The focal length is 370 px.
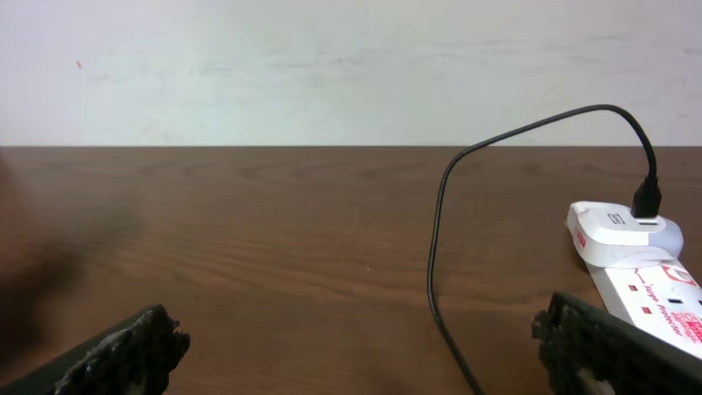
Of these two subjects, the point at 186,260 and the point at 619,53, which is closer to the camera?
the point at 186,260

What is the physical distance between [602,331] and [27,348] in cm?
42.9

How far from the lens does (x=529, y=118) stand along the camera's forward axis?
0.560 metres

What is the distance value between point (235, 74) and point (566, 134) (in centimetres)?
53.4

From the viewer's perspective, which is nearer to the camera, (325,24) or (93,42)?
(325,24)

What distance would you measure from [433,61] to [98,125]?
0.653 metres

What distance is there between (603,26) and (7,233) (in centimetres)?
84.4

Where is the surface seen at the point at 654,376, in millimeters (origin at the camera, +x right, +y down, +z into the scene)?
(50, 29, 61)

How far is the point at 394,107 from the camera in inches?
23.44

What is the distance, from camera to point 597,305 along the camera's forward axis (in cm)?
29.8

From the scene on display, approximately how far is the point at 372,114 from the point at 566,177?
0.297 metres

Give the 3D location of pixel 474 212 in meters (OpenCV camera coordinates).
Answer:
(0.141, 0.018, 0.424)

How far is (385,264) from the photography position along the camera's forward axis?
366mm

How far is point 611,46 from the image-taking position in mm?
490

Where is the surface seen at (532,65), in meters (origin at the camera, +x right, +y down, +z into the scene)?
(0.257, -0.187, 0.522)

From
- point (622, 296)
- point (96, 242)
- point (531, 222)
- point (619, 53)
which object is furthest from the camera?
point (619, 53)

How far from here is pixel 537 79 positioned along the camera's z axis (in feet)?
1.738

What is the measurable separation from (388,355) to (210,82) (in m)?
0.547

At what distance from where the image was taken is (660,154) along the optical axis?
1.683 ft

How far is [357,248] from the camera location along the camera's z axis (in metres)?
0.391

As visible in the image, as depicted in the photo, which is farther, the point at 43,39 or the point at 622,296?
the point at 43,39

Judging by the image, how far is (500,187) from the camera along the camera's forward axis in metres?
0.465

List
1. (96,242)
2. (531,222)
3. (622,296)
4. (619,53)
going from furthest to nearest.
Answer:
(619,53) > (96,242) > (531,222) > (622,296)
